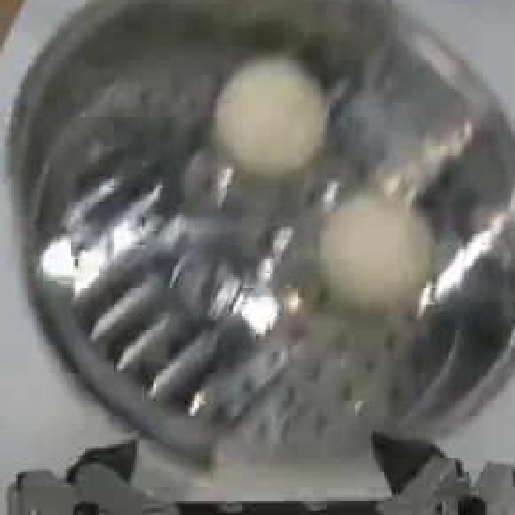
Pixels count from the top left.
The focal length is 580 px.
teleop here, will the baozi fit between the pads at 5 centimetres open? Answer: Nope.
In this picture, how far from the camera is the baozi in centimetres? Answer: 35 centimetres.
